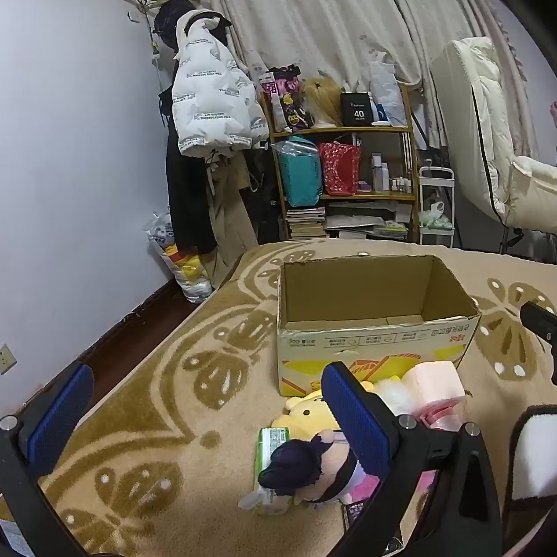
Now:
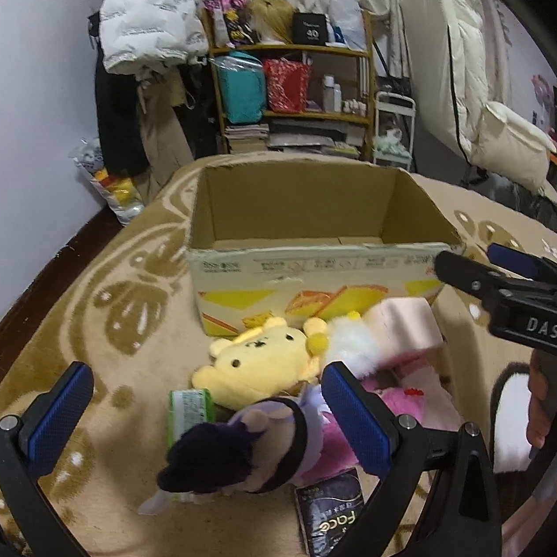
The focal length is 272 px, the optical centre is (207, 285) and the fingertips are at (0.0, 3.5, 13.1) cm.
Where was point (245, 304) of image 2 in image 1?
[315, 371]
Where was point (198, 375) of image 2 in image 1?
[277, 422]
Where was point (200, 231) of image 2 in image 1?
[282, 315]
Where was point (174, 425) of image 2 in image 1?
[263, 452]
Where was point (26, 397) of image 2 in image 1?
[115, 435]
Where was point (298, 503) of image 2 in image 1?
[346, 517]
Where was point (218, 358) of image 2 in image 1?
[292, 409]
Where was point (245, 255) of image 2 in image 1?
[320, 334]
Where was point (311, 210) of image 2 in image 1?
[365, 297]
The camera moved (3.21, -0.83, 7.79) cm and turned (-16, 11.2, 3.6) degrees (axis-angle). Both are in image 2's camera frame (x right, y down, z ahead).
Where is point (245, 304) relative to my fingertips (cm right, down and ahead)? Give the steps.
Match in image 1: (315, 371)
Lens distortion: too large to triangulate
Estimated depth: about 21.7 cm
Right of the camera = (x - centre x) * depth / focal length = (245 - 207) * 21.7 / 272 = 3.0 cm
Down from the camera = (y - centre y) * depth / focal length = (304 - 285) * 21.7 / 272 = 1.5 cm
From the fingertips = (right, down, depth) - fingertips = (3.0, 1.5, 21.7) - (0.0, 3.5, 13.1) = (3.0, -2.0, 8.6) cm
Would closing now pinch that exact spot? no
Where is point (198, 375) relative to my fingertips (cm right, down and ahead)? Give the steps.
Match in image 1: (277, 422)
Lens distortion: too large to triangulate
Estimated depth: about 19.9 cm
Right of the camera: about -0.7 cm
Down from the camera: about 6.8 cm
From the fingertips = (right, down, depth) - fingertips = (-0.7, 6.8, 19.9) - (0.0, 3.5, 13.1) = (-0.7, 3.3, 6.8) cm
Would closing now pinch that exact spot? no
